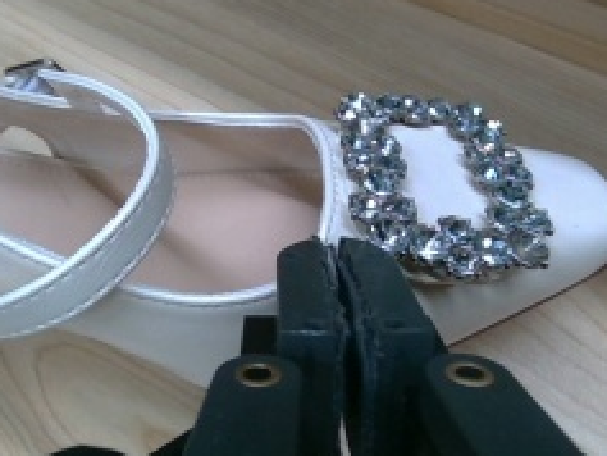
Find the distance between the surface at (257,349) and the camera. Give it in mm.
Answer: 83
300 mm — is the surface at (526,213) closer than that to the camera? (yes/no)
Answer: Yes
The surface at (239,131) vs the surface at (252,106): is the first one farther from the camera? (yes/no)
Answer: No
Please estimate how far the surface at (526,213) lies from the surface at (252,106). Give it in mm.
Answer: 110
